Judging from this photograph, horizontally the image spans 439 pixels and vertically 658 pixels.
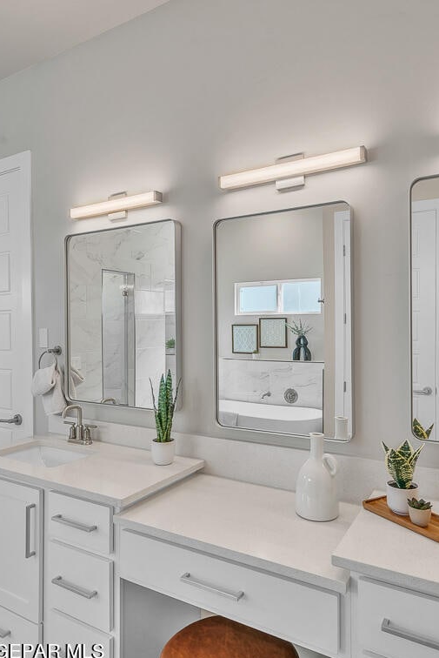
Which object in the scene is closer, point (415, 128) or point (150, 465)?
point (415, 128)

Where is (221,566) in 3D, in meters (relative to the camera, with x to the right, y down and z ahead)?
(0.00, 0.65, 1.22)

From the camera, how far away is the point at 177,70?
195 cm

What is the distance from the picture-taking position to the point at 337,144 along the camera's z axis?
157 centimetres

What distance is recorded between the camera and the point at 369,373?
151cm

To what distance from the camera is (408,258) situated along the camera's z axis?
143 cm

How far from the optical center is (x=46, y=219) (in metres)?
2.44

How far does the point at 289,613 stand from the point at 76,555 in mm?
785

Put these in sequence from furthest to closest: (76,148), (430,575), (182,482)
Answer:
(76,148) → (182,482) → (430,575)

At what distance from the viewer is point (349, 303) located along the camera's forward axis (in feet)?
4.97

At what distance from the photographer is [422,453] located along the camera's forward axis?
1406mm

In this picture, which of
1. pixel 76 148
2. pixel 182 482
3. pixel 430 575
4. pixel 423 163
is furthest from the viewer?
pixel 76 148

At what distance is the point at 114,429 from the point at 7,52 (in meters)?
2.04

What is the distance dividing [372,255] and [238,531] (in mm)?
980

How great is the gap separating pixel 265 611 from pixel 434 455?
69 centimetres

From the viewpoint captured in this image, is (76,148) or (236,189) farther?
(76,148)

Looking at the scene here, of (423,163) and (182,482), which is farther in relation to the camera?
(182,482)

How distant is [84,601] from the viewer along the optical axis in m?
1.49

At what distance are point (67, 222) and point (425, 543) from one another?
2118 mm

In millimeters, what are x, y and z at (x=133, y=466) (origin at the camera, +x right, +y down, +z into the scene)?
(-341, 546, 1755)

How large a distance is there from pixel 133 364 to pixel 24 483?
661 millimetres

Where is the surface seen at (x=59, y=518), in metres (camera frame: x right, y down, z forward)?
(-0.57, 0.68, 1.58)

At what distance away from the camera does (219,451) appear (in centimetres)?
180
